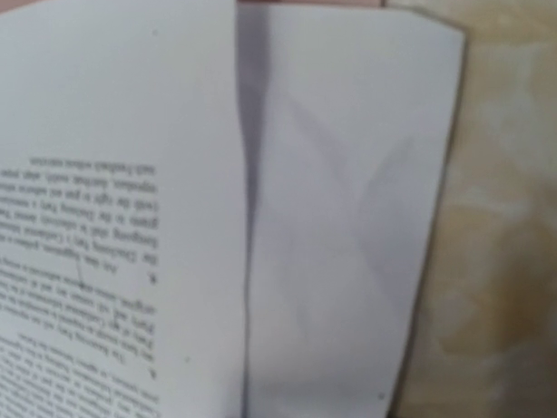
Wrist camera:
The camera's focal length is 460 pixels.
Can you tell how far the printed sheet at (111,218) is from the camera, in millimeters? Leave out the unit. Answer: 116
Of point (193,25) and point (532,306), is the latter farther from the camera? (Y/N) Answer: N.
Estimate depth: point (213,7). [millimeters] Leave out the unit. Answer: 96
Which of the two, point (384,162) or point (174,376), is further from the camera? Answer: point (174,376)
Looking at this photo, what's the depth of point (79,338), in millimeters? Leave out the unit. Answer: 126
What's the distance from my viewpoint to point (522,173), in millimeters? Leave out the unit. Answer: 77
